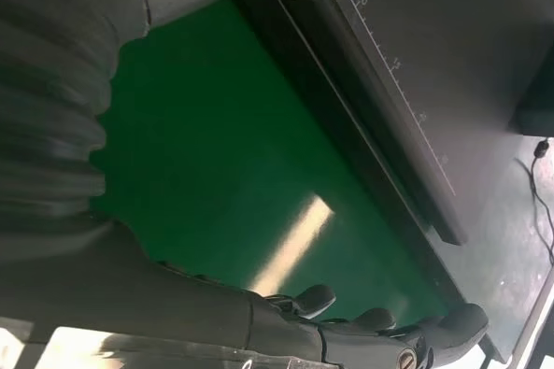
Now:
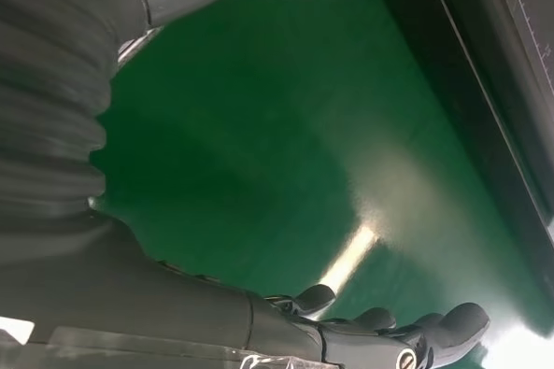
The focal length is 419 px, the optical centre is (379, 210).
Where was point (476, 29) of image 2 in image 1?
[323, 43]
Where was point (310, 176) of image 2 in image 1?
[165, 192]
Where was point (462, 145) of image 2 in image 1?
[338, 156]
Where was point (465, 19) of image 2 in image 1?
[312, 33]
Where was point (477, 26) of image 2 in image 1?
[323, 41]
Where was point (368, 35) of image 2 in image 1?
[223, 48]
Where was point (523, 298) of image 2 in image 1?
[417, 304]
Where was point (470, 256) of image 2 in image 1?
[356, 266]
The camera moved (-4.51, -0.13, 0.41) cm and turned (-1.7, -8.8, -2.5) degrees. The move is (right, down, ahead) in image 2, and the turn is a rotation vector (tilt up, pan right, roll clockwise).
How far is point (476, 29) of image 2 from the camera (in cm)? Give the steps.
Same point in image 1: (323, 43)
Lens distortion: small
Corrected for the turn = (323, 43) rotated by (1.7, 8.8, 2.5) degrees = (395, 29)
Shift in x = 395 − 476 = -81 px
Pixels from centre = 395 − 379 = 16 px
Depth = (focal length × move right − pixels from centre × move ahead) ÷ shift = (419 × (-4.51) − 16 × 0.41) ÷ (-81) = (-1889.69 − 6.56) ÷ (-81) = -1896.25 ÷ (-81) = 23.4 cm
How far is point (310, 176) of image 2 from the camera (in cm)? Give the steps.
Same point in image 1: (165, 192)
Lens distortion: small
Corrected for the turn = (165, 192) rotated by (1.7, 8.8, 2.5) degrees = (242, 174)
Shift in x = 242 − 310 = -68 px
Pixels from centre = 242 − 379 = -137 px
Depth = (focal length × move right − pixels from centre × move ahead) ÷ shift = (419 × (-4.51) − (-137) × 0.41) ÷ (-68) = (-1889.69 − (-56.17)) ÷ (-68) = -1833.52 ÷ (-68) = 27.0 cm
